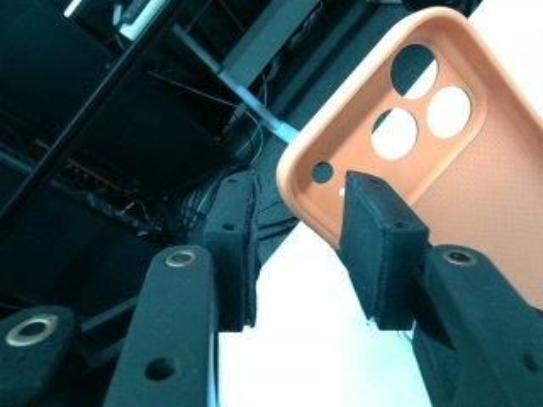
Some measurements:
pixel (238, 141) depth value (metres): 1.81
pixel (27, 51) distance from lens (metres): 1.23
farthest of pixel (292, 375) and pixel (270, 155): pixel (270, 155)
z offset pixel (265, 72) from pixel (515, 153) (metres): 1.79
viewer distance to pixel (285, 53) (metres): 1.95
